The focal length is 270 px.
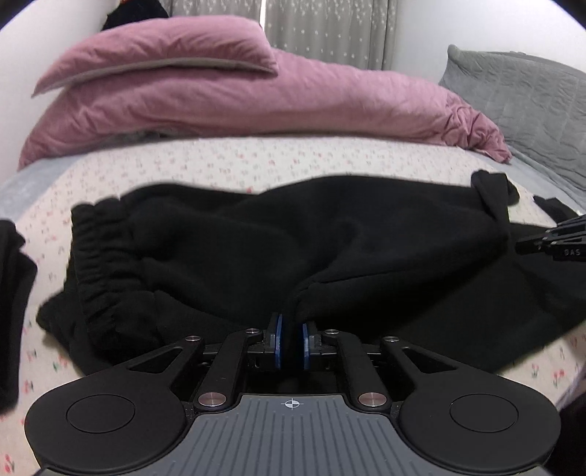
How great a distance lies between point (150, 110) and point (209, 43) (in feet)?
0.666

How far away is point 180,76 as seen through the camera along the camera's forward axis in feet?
1.604

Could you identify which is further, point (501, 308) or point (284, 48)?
point (284, 48)

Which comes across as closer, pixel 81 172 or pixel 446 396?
pixel 446 396

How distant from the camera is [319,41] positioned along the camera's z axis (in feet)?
5.923

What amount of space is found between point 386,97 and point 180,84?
1.779 ft

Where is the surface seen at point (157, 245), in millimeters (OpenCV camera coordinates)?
(-95, -5, 172)

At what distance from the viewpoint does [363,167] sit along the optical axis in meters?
0.464

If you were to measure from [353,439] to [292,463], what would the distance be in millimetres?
14

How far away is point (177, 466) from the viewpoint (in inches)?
1.45

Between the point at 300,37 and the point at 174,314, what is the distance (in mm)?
2446

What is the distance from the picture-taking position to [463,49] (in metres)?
1.189

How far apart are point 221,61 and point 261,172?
0.351m

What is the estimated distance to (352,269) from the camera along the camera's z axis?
0.548 ft

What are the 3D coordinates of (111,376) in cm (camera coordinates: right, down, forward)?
(-5.3, 3.6, 6.1)

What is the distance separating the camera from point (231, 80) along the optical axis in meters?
0.523

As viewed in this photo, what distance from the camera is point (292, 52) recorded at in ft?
6.038

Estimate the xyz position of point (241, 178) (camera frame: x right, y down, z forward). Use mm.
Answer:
(-76, -106, 377)

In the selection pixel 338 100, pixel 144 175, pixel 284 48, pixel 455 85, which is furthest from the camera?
pixel 284 48

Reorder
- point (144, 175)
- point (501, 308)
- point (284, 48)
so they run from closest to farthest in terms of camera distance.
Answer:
point (501, 308), point (144, 175), point (284, 48)

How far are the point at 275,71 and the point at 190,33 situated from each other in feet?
0.761

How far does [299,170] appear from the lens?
16.43 inches

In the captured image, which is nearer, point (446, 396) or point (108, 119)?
point (446, 396)
